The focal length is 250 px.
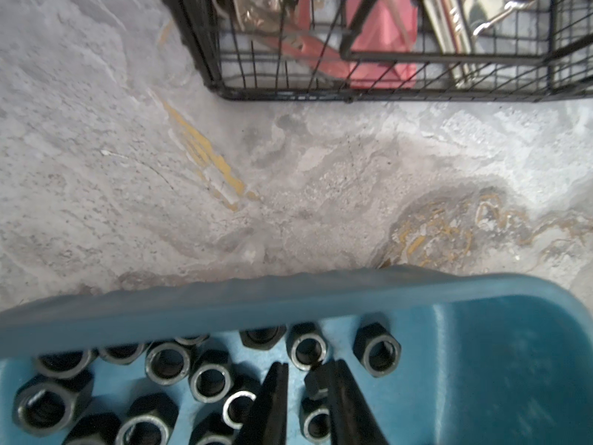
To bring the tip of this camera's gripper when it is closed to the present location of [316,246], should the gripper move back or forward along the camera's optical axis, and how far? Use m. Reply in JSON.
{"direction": "forward", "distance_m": 0.031}

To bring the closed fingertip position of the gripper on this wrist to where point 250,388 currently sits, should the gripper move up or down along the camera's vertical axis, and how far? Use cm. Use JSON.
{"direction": "down", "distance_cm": 2.1}

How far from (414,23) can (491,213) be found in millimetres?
104

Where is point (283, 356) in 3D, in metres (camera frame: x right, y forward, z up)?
(-0.006, 0.123, -0.063)

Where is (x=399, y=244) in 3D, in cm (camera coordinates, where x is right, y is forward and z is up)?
(5.6, 13.3, -1.1)

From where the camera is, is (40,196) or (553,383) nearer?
(553,383)

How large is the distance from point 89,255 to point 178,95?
0.244 ft

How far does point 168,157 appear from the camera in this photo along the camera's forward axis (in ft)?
0.37

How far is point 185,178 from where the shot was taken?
113 millimetres

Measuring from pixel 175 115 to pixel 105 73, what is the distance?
29mm

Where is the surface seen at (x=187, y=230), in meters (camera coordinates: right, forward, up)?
(-0.049, 0.115, -0.003)

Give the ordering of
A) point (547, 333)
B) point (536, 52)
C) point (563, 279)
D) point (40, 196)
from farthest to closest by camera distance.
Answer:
1. point (563, 279)
2. point (536, 52)
3. point (40, 196)
4. point (547, 333)

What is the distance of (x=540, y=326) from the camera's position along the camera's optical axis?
85 mm

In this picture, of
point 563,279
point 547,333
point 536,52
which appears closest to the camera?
point 547,333

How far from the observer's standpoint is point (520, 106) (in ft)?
0.45

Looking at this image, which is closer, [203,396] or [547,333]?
[547,333]

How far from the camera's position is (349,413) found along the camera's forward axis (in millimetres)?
63

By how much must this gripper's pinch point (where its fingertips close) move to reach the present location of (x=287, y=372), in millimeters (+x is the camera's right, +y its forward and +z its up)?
(-8, 7, -5)

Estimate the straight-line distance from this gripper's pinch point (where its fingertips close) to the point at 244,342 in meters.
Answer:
0.03

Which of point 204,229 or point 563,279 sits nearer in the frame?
point 204,229

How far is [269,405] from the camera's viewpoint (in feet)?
0.23

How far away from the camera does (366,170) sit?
0.13m

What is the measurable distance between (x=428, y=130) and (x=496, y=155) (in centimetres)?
4.6

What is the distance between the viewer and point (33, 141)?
4.09 inches

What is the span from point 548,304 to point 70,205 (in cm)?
17.9

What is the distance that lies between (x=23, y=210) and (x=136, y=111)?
58 mm

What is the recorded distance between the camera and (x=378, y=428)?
0.192 ft
